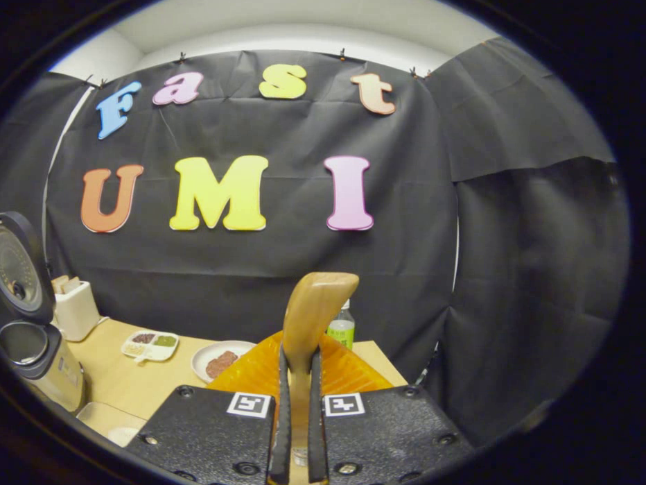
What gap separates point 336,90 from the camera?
0.72 metres

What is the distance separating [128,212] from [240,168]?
18.01 inches

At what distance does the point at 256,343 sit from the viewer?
0.72 m

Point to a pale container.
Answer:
(113, 422)

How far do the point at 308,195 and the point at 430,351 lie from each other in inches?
35.12

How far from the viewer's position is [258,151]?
0.70m

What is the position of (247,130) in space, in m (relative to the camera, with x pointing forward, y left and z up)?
(0.677, 0.257, 0.462)

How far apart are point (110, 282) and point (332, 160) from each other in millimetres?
973

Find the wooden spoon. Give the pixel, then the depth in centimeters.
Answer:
[314,304], 9.8 centimeters

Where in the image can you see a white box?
(75, 307)

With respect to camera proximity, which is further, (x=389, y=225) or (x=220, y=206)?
(x=389, y=225)

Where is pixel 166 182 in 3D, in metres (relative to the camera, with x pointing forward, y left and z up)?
(0.614, 0.544, 0.246)

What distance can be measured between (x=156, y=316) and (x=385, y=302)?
2.748ft

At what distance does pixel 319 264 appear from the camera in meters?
0.74

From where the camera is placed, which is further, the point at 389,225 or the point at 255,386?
the point at 389,225

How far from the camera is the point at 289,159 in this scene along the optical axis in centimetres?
72.1

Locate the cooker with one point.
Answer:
(40, 363)

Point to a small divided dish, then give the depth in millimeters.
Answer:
(151,345), 399 millimeters

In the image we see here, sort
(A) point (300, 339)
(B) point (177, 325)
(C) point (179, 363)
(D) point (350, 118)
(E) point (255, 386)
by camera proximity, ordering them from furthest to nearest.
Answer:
1. (D) point (350, 118)
2. (B) point (177, 325)
3. (C) point (179, 363)
4. (A) point (300, 339)
5. (E) point (255, 386)

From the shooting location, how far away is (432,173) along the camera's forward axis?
2.477 ft

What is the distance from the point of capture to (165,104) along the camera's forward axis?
549mm

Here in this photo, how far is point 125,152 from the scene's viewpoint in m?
0.53
